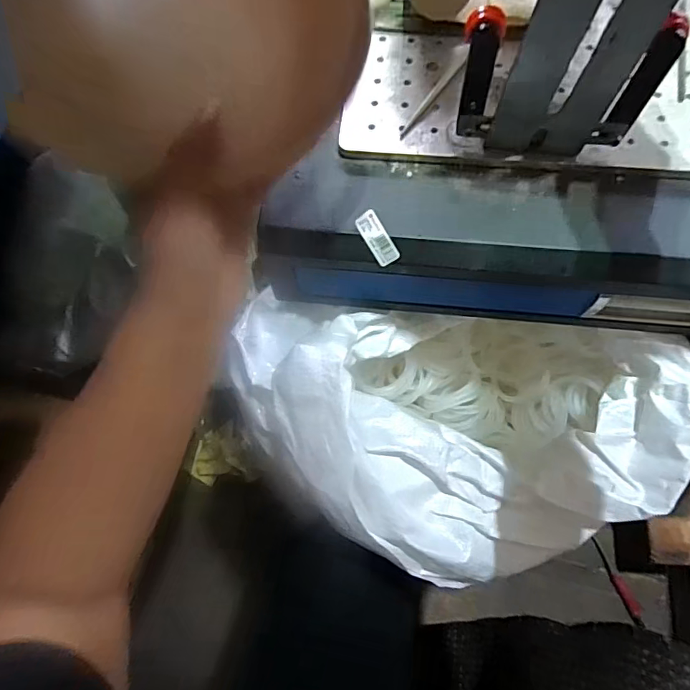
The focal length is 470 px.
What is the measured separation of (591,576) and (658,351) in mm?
568

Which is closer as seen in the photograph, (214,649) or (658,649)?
(658,649)

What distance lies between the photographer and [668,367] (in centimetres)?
41.8

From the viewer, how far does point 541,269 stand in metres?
0.351

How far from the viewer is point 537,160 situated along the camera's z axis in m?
0.362

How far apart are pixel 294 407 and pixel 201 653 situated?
2.259 feet

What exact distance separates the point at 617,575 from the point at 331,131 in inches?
33.67

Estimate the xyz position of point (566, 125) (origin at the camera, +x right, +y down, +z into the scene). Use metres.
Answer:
(0.156, -0.154, 0.334)

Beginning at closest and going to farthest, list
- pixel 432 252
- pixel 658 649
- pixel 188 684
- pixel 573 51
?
1. pixel 573 51
2. pixel 432 252
3. pixel 658 649
4. pixel 188 684

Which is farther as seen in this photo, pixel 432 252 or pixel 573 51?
pixel 432 252

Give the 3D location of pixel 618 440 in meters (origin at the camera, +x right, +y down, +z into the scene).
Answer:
(0.248, 0.087, 0.421)

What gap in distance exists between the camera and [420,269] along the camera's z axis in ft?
1.192

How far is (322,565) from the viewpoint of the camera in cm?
66.5

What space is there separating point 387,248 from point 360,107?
0.125 meters

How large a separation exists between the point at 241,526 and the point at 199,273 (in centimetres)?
75.1

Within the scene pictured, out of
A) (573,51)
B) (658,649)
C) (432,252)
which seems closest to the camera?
(573,51)

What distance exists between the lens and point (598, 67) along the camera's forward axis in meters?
0.290

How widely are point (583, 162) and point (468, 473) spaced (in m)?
0.263

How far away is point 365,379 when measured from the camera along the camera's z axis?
49.8cm

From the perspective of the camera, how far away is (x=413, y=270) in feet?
1.196

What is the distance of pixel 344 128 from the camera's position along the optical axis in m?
0.380

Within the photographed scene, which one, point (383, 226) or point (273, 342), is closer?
point (383, 226)

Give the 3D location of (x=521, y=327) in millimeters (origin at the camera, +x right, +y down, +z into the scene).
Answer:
(194, -18, 514)
